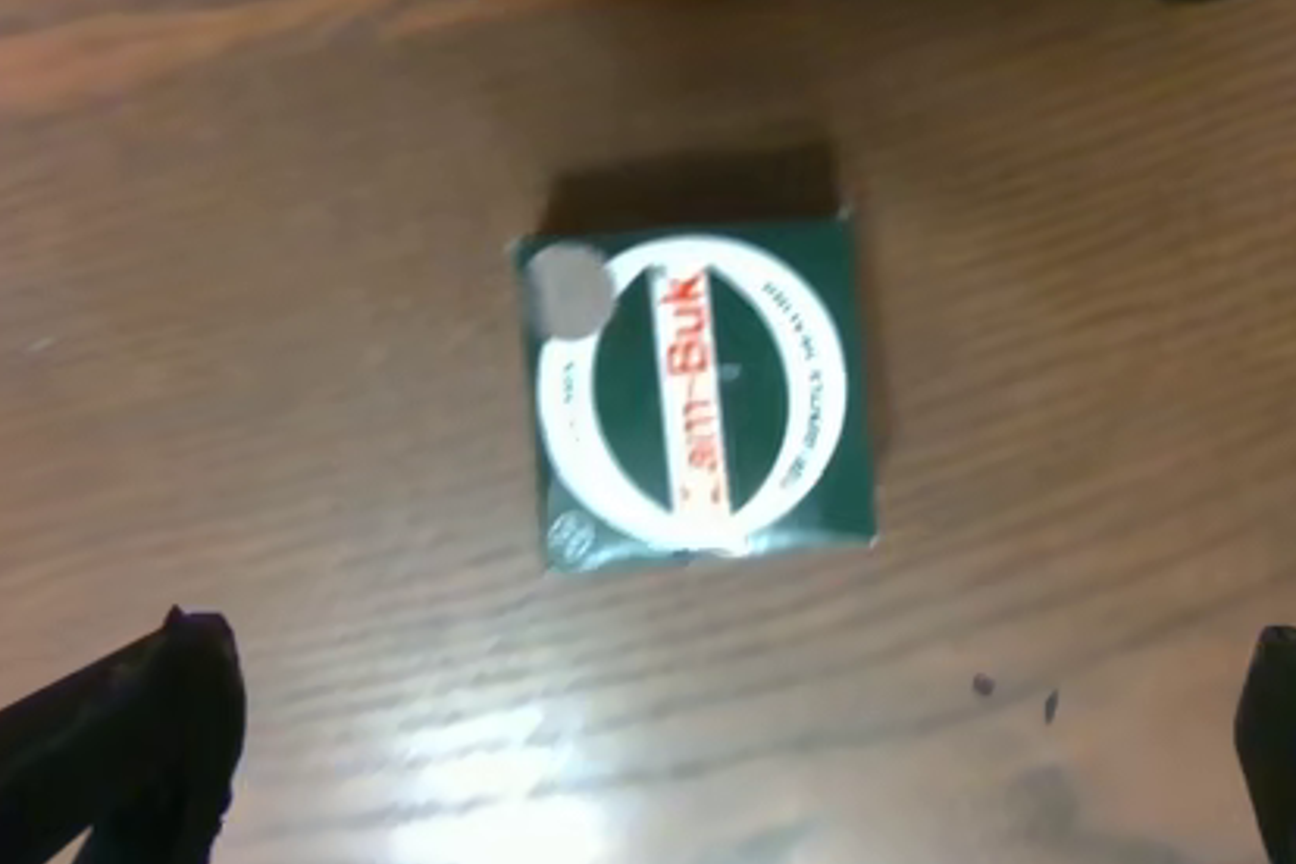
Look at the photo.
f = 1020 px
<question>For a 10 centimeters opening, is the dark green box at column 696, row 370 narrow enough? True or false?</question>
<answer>true</answer>
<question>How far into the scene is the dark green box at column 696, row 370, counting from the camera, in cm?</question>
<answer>18.5 centimeters</answer>
